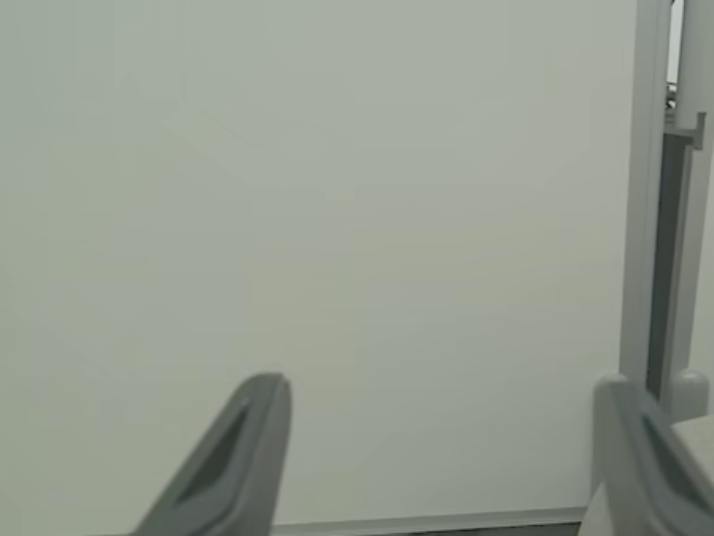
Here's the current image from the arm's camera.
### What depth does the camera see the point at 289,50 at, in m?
0.71m.

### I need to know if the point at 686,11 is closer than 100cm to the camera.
Yes.

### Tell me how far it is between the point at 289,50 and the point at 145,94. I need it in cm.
13cm.

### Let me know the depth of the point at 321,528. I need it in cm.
85cm.

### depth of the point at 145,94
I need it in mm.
729mm.

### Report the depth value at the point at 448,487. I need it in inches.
32in.

